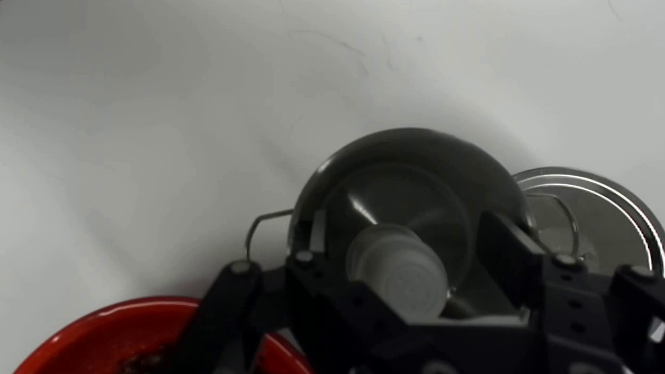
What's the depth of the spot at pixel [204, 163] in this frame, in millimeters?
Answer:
229 mm
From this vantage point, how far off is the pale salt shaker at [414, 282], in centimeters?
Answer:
13.8 cm
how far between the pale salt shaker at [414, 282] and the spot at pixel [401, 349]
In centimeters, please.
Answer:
6.2 cm
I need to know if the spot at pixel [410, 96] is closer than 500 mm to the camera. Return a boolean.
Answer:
true
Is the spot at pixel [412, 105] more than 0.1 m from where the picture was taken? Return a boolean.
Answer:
true
